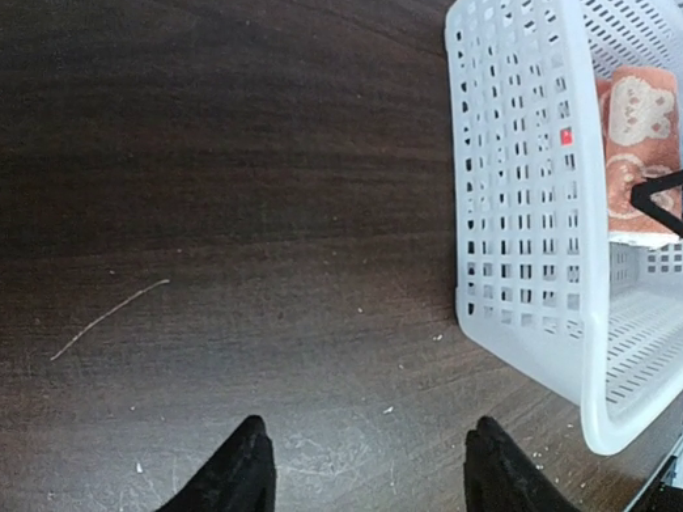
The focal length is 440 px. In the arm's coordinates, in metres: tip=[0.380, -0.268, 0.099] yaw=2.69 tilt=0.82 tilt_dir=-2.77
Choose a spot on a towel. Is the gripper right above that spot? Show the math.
Towel: at (637, 102)
Spot straight below the gripper: (240, 367)
Error right in the image ≈ 0.257 m
Error up in the image ≈ 0.158 m
Image right, in the arm's axes = (cos(yaw), sin(yaw)) = (cos(2.69), sin(2.69)) = (-0.900, 0.436)
Image up, in the arm's axes = (-sin(yaw), cos(yaw)) = (-0.436, -0.900)
Move = error right × image right + error up × image up = 0.257 × (-0.900, 0.436) + 0.158 × (-0.436, -0.900) = (-0.300, -0.030) m
Target = tip + move = (0.380, -0.268) + (-0.300, -0.030) = (0.080, -0.298) m
Distance to move = √((-0.300)² + (-0.030)²) = 0.301 m
Lined up (within 0.02 m)? 0.301 ≥ 0.02, so no
